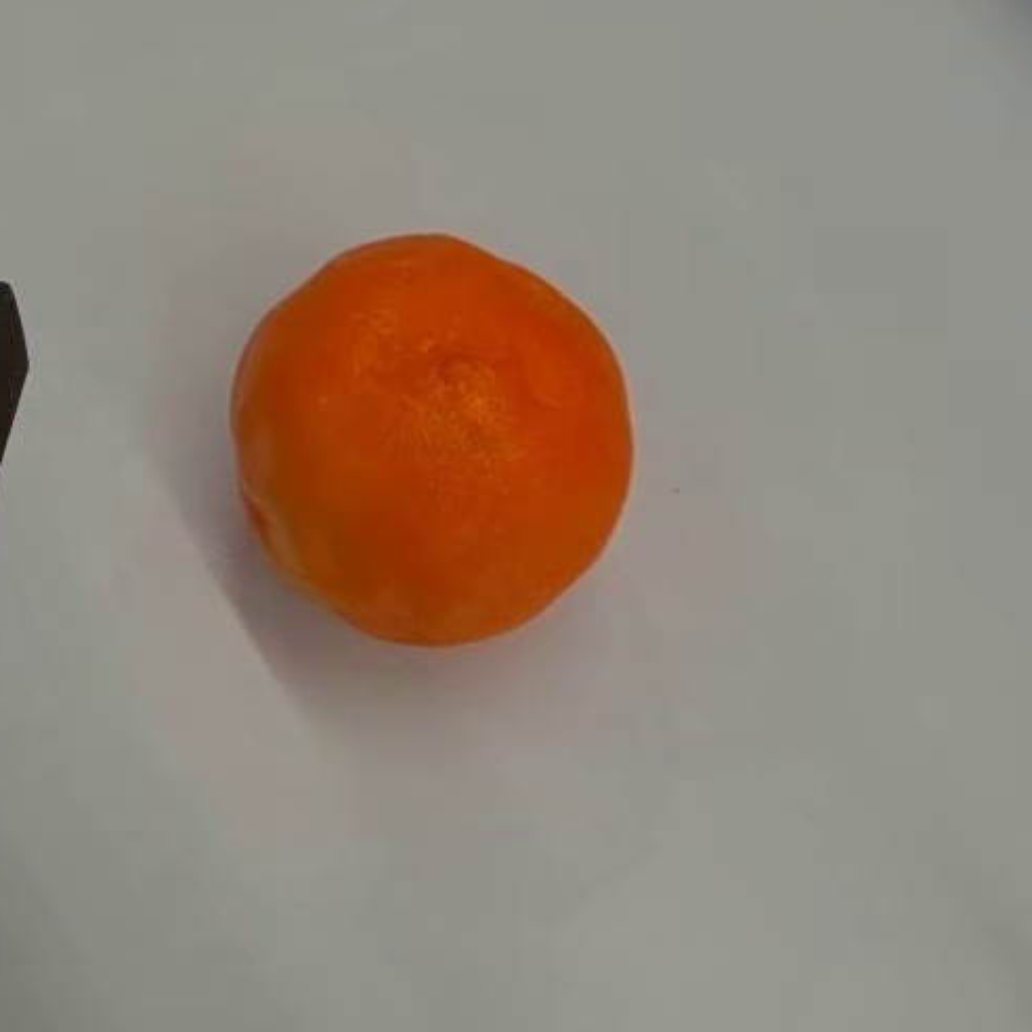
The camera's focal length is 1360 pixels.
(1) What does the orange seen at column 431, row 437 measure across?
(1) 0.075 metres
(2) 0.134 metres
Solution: (1) 0.075 metres
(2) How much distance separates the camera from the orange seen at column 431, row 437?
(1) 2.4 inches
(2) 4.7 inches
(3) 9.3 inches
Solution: (3) 9.3 inches
